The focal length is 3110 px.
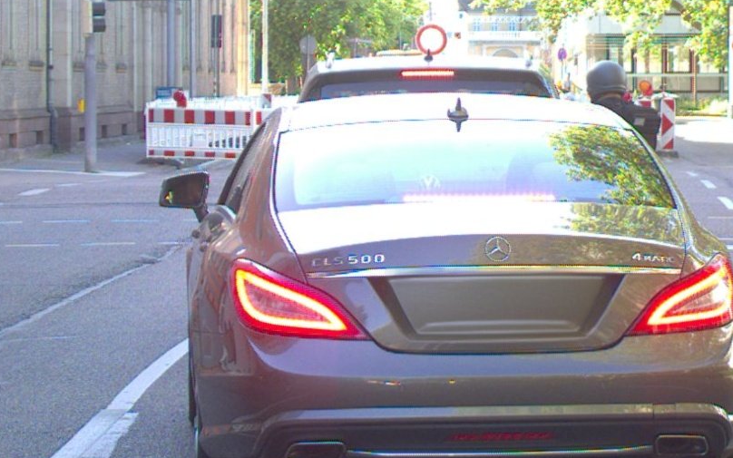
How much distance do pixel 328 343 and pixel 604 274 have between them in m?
0.89

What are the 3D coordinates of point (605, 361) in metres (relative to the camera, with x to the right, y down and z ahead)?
(0.74, 0.41, 9.67)

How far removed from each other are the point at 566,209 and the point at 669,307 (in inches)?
19.7

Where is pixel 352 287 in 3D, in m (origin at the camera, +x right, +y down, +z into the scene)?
(-0.04, 0.18, 9.76)

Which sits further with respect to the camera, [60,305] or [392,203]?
[60,305]

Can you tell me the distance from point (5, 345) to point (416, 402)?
354 inches

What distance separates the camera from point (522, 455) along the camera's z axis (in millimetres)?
9633

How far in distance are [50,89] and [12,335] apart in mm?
39376

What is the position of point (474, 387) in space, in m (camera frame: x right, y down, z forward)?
(0.33, 0.48, 9.56)

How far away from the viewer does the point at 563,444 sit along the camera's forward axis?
9615mm

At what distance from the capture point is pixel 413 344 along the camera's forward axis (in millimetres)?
9676

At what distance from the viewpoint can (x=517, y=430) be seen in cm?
963

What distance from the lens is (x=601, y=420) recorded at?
31.6 feet

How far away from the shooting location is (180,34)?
2914 inches

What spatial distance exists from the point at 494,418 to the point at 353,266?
65 centimetres

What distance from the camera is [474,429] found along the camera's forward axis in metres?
9.62

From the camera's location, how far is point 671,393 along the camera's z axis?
9639 millimetres

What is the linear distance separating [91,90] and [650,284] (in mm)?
51868

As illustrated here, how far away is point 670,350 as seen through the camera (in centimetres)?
970

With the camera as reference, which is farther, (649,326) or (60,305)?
(60,305)
